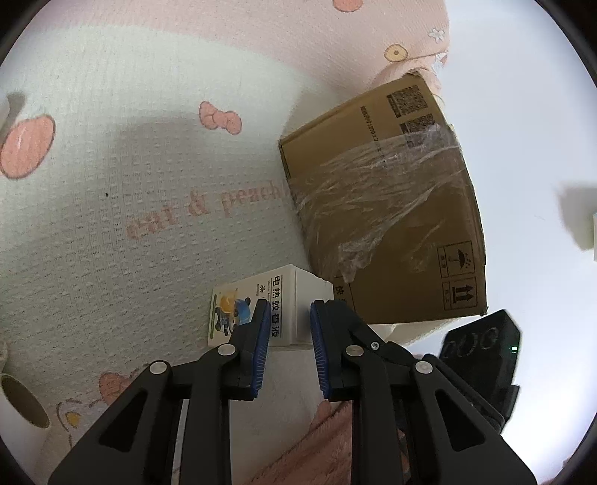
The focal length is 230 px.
Input: How far from the camera would you say the spot at pixel [397, 137] is, in cm? No need to be exact.
Output: 19 centimetres
Input: How far from the camera would you say the spot at pixel [375, 259] is, in cm? No need to be exact.
Output: 23 centimetres
Input: How far from the camera would you say the spot at pixel [259, 410] is, in cm? No need to be exact.
Output: 18 centimetres
Input: How far from the camera would you say the spot at pixel [262, 353] is, in cm? No need to be exact.
Output: 8 centimetres
Input: How far from the camera would you say the spot at pixel [133, 157] is, in cm? No need to be exact.
Output: 13 centimetres
Input: How far from the camera would you say the spot at pixel [402, 124] is, in cm? No need to be exact.
Output: 18 centimetres
Input: How far is the spot at pixel [134, 243] from me, looking through this camera, in cm? No need to be exact.
Output: 13 centimetres
